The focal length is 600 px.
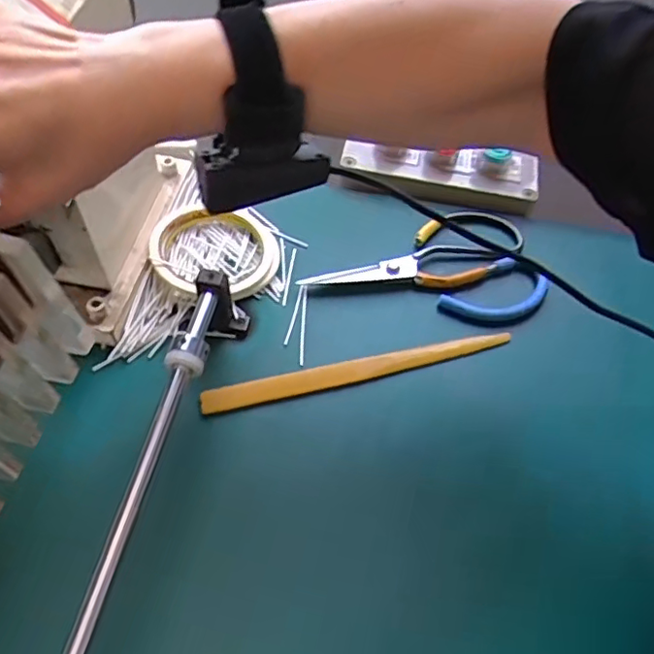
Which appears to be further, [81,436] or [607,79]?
[81,436]

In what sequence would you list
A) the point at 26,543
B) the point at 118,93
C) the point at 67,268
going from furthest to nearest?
the point at 67,268
the point at 26,543
the point at 118,93

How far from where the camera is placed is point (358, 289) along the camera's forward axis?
0.47 m

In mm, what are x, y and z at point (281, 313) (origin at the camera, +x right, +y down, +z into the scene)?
(-34, -10, 449)

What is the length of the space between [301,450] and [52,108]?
267mm

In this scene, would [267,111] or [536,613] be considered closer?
[267,111]

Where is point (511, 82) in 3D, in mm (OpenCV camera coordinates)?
(86, -114, 278)

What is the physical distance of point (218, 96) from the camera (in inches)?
10.22

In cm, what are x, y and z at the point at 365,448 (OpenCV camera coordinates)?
(2.8, 8.7, 42.8)

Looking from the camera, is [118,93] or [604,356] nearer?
[118,93]

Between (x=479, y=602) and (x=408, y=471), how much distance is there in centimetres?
10.8

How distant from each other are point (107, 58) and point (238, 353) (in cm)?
22.0

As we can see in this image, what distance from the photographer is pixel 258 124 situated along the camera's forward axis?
275 mm

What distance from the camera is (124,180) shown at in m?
0.48

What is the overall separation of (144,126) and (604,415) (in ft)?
1.19

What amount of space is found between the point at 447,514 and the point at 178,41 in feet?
1.15

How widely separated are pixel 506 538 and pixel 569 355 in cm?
14.1

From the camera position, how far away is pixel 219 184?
315mm

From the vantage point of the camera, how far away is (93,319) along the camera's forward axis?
41.4 centimetres

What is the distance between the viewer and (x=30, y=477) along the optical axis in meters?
0.37

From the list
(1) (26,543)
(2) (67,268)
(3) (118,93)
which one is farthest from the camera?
(2) (67,268)

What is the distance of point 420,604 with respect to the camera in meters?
0.43

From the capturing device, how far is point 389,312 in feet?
1.53
